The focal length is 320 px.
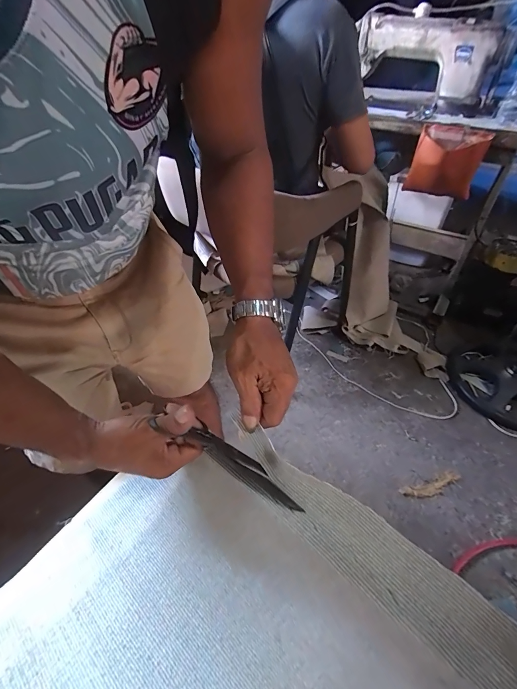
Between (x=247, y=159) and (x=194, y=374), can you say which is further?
(x=194, y=374)

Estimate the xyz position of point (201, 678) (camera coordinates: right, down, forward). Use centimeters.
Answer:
(-5.6, 32.9, 31.3)

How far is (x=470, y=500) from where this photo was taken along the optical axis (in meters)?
0.951

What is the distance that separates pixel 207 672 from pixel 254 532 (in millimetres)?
136

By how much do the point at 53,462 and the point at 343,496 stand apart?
0.523m

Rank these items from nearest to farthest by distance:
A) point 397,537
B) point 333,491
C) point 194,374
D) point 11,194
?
point 11,194, point 397,537, point 333,491, point 194,374

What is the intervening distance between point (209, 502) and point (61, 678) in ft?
0.693

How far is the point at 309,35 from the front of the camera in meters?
0.699

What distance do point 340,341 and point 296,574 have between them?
3.905ft

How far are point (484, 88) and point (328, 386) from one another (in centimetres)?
118.1

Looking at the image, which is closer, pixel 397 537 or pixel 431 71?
pixel 397 537

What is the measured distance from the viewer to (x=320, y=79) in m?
0.744

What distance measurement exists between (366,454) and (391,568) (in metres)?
0.833

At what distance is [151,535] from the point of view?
1.311 feet

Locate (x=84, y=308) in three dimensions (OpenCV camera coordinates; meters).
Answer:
(-0.259, -0.054, 0.474)

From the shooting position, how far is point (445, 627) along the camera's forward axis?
241mm

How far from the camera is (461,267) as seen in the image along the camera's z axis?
1.590 meters

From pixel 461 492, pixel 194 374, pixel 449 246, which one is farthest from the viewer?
pixel 449 246

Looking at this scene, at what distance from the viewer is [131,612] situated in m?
0.354

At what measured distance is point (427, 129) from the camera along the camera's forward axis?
3.481 ft

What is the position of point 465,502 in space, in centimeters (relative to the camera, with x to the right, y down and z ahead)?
(61.6, 46.9, 94.8)

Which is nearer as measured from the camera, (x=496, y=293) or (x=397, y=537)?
(x=397, y=537)

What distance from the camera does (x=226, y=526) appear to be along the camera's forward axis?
0.361 m
